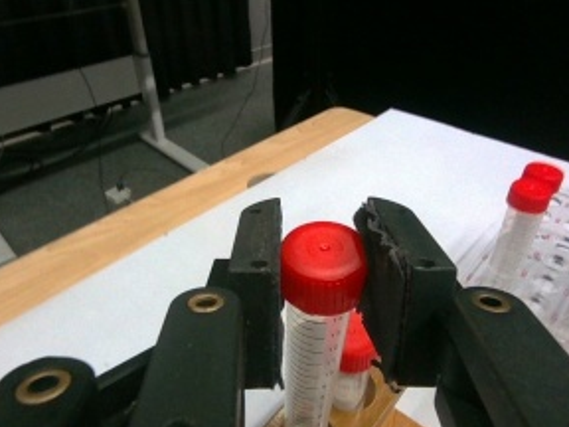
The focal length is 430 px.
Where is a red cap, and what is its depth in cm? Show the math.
Location: (325, 261)
Edge pixels: (324, 222), (324, 315)
Size in pixels = 315 − 222 = 93 px
Physical size ≈ 2.0 cm
Depth = focal length × physical size ÷ size in pixels = 430 × 2.0 ÷ 93 = 9.2 cm
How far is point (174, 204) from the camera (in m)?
0.482
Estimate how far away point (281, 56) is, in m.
1.464
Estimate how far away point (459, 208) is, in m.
0.436
